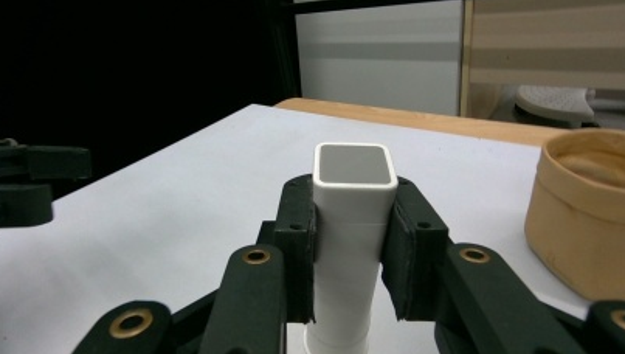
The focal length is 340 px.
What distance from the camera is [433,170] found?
34.7 centimetres

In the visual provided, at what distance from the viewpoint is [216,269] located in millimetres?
278

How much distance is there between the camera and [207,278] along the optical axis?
272mm

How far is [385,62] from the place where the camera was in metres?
1.543

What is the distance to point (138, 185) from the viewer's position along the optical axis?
437 mm

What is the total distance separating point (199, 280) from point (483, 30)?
1384 millimetres

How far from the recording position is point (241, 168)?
42.7 centimetres

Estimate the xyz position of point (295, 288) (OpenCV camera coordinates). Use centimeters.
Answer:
(-0.3, 2.3, 6.8)

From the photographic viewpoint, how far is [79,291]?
0.284 m

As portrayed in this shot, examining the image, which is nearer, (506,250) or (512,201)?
(506,250)

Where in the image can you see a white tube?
(351, 227)

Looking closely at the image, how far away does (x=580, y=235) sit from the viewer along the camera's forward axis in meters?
0.185

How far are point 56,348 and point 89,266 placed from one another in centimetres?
8.7

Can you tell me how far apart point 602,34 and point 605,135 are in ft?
3.940

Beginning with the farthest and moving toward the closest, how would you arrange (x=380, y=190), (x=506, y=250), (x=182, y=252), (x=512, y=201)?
(x=182, y=252) → (x=512, y=201) → (x=506, y=250) → (x=380, y=190)

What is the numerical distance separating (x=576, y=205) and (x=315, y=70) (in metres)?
1.730

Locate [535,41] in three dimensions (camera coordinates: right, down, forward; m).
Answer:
(0.790, -0.480, 1.176)

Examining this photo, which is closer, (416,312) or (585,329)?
(585,329)
